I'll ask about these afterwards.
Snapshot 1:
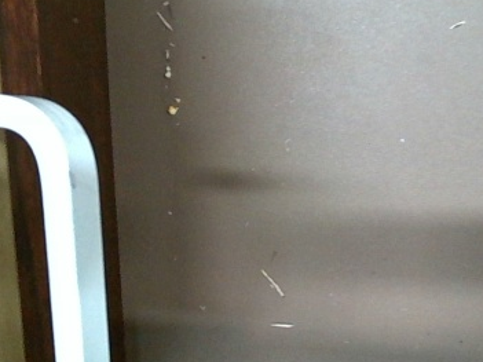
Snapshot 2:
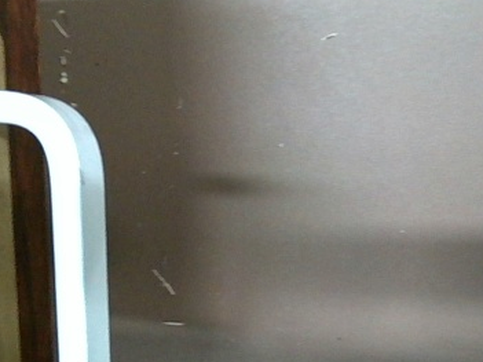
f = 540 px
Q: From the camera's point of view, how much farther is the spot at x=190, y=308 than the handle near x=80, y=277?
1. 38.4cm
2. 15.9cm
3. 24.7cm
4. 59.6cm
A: 2.
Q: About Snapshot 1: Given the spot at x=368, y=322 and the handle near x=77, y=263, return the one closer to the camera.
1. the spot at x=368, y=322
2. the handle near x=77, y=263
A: 2.
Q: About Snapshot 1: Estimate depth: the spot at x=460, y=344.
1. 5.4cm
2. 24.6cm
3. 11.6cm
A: 2.
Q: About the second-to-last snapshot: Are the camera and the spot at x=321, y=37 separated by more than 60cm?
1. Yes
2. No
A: 2.
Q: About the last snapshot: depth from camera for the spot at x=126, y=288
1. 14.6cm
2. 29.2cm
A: 2.
